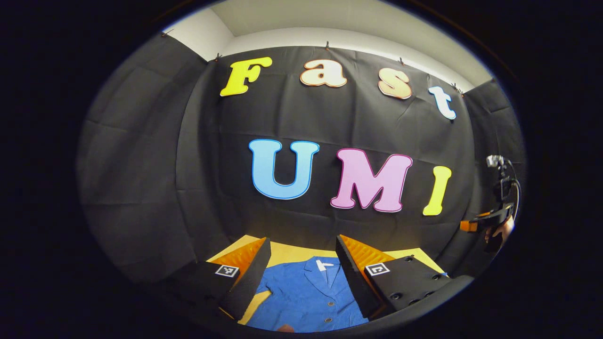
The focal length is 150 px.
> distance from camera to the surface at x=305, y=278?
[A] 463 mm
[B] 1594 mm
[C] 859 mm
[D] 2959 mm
A
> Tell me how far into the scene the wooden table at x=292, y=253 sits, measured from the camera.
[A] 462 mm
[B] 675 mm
B
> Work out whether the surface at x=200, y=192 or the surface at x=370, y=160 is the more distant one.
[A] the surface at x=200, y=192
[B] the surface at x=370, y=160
A
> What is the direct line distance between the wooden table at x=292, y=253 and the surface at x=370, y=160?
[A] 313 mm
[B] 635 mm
B
